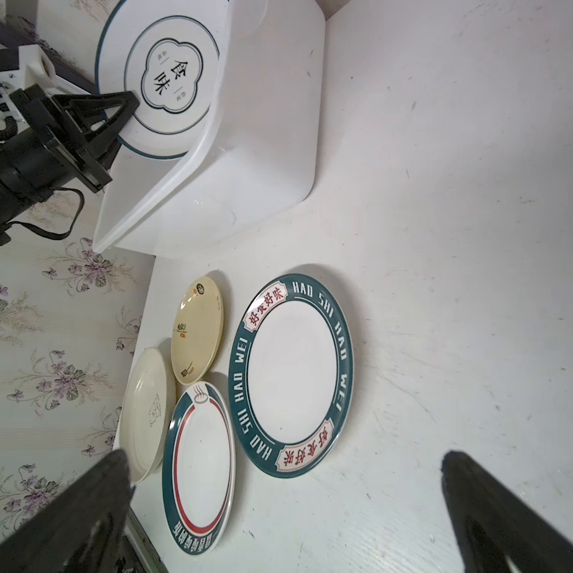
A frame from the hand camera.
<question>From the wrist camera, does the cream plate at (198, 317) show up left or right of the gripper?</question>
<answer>Left</answer>
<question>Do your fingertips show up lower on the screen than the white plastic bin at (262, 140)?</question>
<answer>Yes</answer>
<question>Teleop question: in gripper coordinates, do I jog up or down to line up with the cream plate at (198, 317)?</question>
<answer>Down</answer>
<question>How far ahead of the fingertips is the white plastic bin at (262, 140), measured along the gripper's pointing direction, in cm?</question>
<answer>26.0cm</answer>
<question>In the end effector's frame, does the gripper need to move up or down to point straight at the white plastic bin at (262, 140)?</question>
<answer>Up</answer>
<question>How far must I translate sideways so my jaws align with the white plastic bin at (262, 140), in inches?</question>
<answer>Left by 0.7in</answer>
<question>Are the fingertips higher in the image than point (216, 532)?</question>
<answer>Yes</answer>
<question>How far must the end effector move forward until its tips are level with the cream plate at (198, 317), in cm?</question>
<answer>37.2cm</answer>
